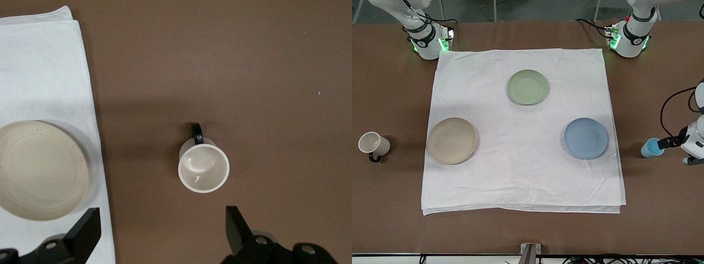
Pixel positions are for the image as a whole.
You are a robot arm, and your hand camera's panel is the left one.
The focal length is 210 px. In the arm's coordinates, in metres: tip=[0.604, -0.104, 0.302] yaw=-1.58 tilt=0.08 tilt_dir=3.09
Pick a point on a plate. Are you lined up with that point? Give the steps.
Plate: pixel (38, 170)
Where the gripper would land: (171, 133)
Offset right in the picture ≈ -0.296 m
Offset up in the picture ≈ -0.081 m
Picture right, in the arm's axes = (cos(yaw), sin(yaw)) = (cos(-1.58), sin(-1.58)) = (-0.009, -1.000)
Picture up, in the arm's axes = (-sin(yaw), cos(yaw)) = (1.000, -0.009)
Move = offset right × picture right + offset up × picture up = -0.296 × (-0.009, -1.000) + (-0.081) × (1.000, -0.009) = (-0.078, 0.297) m
New position = tip + move = (0.604, -0.104) + (-0.078, 0.297) = (0.526, 0.193) m
Length of the move = √((-0.078)² + 0.297²) = 0.307 m
Lined up (within 0.02 m)? 0.307 ≥ 0.02, so no
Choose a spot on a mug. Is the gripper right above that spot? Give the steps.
Mug: pixel (203, 165)
Where the gripper would land: (171, 133)
Offset right in the picture ≈ 0.070 m
Offset up in the picture ≈ -0.072 m
Picture right, in the arm's axes = (cos(yaw), sin(yaw)) = (cos(-1.58), sin(-1.58)) = (-0.009, -1.000)
Picture up, in the arm's axes = (-sin(yaw), cos(yaw)) = (1.000, -0.009)
Move = offset right × picture right + offset up × picture up = 0.070 × (-0.009, -1.000) + (-0.072) × (1.000, -0.009) = (-0.073, -0.069) m
New position = tip + move = (0.604, -0.104) + (-0.073, -0.069) = (0.531, -0.173) m
Length of the move = √((-0.073)² + (-0.069)²) = 0.100 m
Lined up (within 0.02 m)? 0.100 ≥ 0.02, so no
